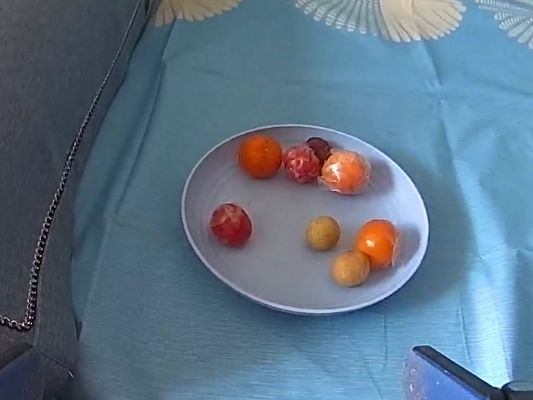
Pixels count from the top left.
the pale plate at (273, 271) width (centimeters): 20
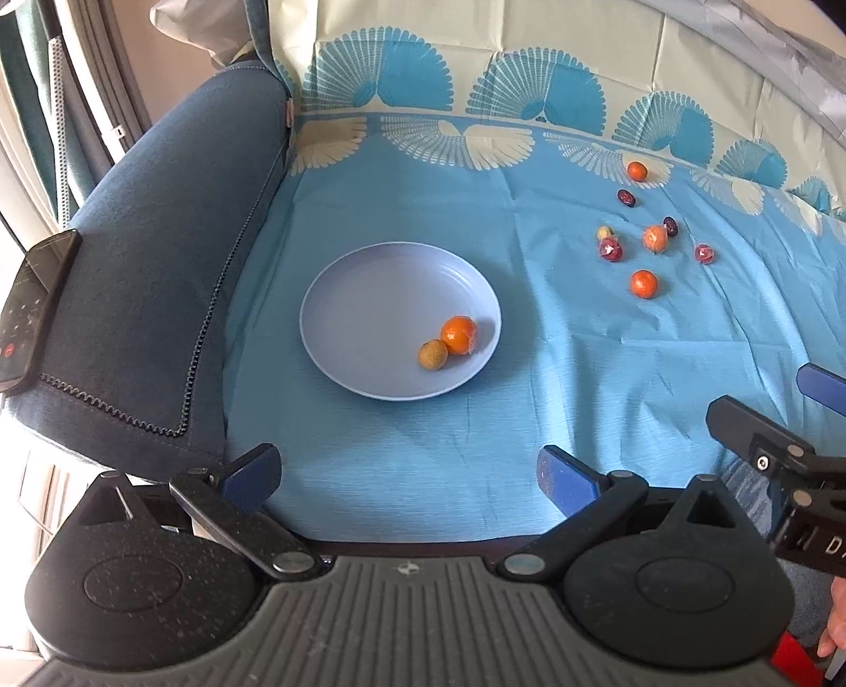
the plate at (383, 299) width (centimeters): 20
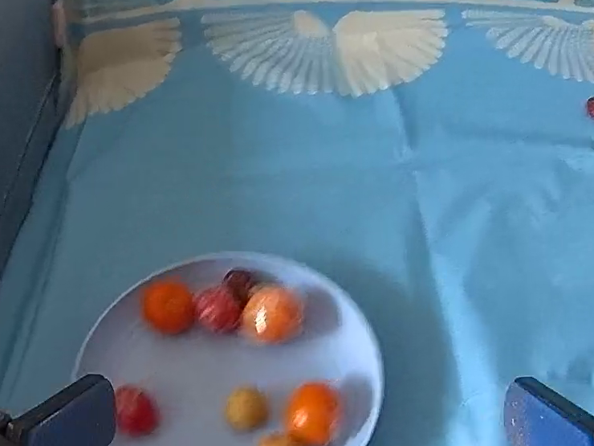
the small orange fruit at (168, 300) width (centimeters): 4
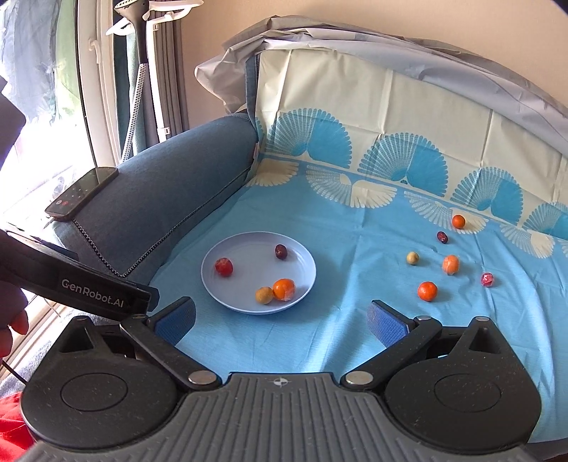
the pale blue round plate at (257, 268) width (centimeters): 20
